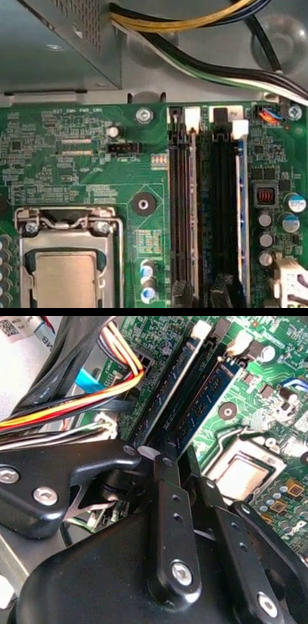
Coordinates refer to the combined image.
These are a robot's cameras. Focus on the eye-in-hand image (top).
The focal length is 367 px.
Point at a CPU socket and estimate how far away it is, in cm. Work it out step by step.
Location: (63, 282)
Edges: (20, 283), (115, 283)
Size in pixels = 115 - 20 = 95 px
Physical size: about 4.7 cm
Depth = focal length * physical size / size in pixels = 367 * 4.7 / 95 = 18.2 cm
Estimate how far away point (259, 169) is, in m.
0.18
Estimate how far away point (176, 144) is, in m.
0.17
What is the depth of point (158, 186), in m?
0.18
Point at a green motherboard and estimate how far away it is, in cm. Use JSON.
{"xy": [67, 168], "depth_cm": 18.2}
